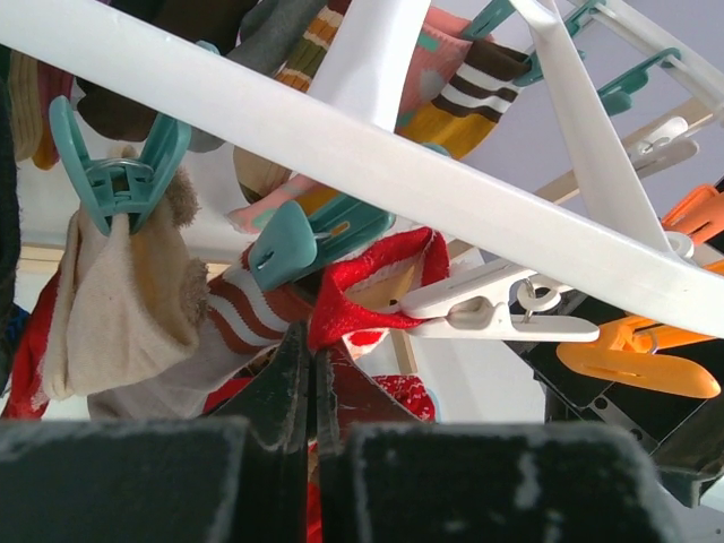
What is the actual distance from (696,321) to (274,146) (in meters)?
0.12

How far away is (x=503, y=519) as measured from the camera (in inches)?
1.21

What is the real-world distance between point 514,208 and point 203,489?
0.349 feet

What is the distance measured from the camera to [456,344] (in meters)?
0.84

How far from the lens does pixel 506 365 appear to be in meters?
0.91

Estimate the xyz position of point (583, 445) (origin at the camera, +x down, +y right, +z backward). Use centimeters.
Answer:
(1.2, 1.5, -3.5)

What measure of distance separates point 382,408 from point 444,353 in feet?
2.46

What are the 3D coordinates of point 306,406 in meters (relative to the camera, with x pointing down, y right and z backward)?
(0.025, -0.011, -0.090)

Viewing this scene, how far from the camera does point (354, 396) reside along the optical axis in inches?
3.49

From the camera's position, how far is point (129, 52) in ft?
0.33

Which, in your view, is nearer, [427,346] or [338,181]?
[338,181]

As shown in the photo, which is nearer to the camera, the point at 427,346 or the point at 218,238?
the point at 218,238

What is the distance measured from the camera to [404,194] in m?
0.12

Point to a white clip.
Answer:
(494, 311)

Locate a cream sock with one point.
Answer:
(121, 306)

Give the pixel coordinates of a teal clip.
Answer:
(115, 170)

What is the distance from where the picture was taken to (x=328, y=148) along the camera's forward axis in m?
0.11

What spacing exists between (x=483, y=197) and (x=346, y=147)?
1.38 inches

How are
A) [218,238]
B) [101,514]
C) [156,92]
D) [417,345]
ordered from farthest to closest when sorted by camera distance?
1. [417,345]
2. [218,238]
3. [156,92]
4. [101,514]

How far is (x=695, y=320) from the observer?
0.447 ft
